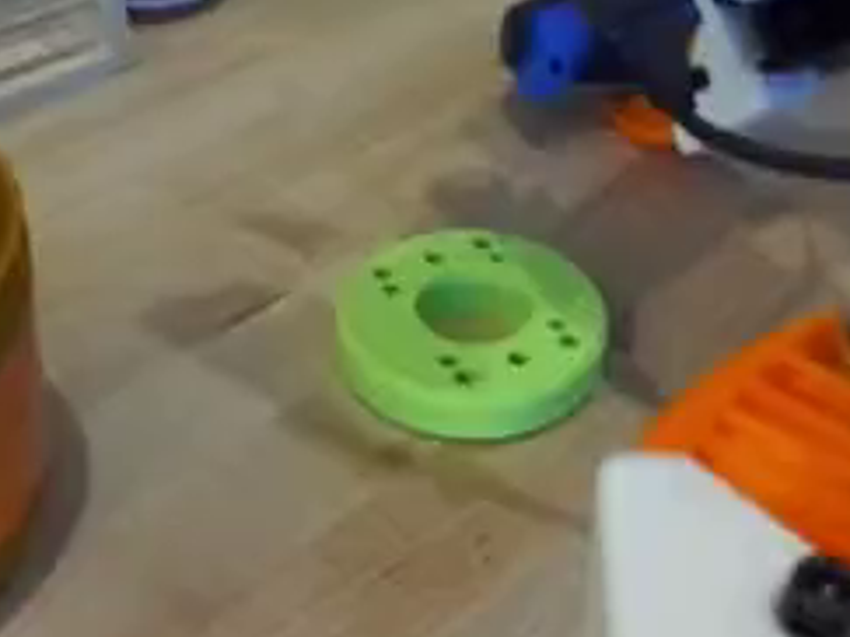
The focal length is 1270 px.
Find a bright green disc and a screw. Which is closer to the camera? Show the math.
Bright green disc: at (470, 313), depth ≈ 43.1 cm
Screw: at (830, 603), depth ≈ 11.9 cm
Compare the depths: 11.9 < 43.1
Closer: screw
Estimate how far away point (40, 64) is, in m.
0.531
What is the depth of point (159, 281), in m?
0.444
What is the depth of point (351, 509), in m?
0.369
